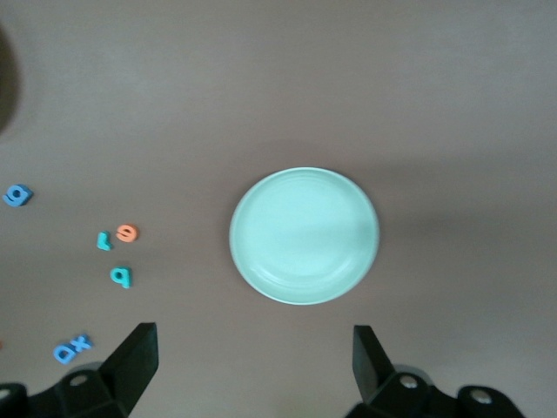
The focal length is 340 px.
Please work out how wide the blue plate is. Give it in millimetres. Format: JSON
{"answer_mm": 201}
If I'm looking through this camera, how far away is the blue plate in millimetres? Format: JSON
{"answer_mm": 475}
